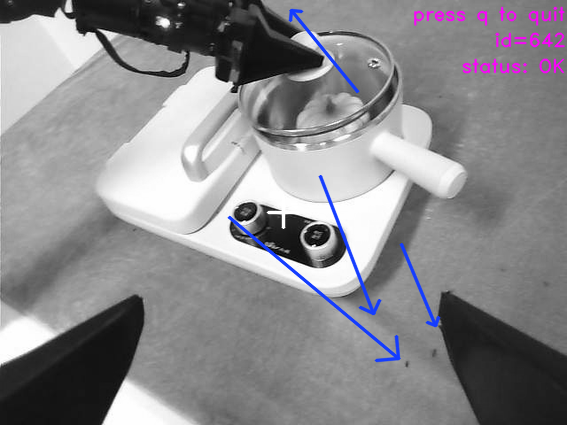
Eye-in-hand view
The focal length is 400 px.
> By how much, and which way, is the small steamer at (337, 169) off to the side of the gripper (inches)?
1.7 to the right
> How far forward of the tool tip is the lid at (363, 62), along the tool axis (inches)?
12.7
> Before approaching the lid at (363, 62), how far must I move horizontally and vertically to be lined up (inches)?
2.9 to the right; 2.6 up
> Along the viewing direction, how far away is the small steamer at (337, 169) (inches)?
15.0
